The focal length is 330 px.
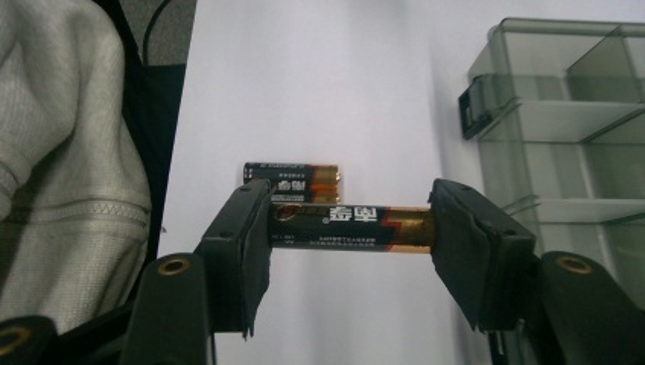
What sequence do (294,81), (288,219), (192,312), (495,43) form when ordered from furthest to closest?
(294,81)
(495,43)
(288,219)
(192,312)

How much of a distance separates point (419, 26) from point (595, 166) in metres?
0.135

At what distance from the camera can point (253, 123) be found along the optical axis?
7.60 inches

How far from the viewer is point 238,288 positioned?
6.7 centimetres

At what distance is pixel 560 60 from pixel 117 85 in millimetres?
297

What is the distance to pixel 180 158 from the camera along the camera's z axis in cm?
18.5

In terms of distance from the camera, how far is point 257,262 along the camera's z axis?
78 mm

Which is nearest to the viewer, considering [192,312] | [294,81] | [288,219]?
[192,312]

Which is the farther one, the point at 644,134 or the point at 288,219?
the point at 644,134

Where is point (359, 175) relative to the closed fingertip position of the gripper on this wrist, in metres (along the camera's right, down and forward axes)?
(0.012, -0.010, 0.073)

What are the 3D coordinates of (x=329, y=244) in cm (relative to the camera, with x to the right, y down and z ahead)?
(0.2, 1.6, 8.5)

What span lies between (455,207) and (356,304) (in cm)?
10.4

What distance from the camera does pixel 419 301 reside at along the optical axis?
165mm

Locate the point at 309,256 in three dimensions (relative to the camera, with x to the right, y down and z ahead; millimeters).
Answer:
(-6, 38, 170)

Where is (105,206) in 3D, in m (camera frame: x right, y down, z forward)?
(-0.126, 0.014, 0.191)

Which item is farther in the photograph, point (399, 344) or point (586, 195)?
point (586, 195)

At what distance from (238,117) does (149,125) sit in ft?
0.397

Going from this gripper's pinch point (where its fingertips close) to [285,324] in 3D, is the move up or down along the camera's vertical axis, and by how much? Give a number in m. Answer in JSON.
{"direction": "down", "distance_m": 0.062}

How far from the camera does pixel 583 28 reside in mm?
173

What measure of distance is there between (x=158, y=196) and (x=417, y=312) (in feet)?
0.642

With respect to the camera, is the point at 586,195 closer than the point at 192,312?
No

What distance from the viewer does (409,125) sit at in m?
0.196

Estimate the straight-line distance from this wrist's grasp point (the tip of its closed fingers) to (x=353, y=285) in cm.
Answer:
7.1

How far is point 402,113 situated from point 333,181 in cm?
6.5

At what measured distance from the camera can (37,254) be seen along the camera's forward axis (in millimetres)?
185

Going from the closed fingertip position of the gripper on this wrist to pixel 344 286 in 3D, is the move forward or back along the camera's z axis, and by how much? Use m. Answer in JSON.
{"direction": "forward", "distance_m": 0.054}

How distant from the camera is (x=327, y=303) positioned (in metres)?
0.164
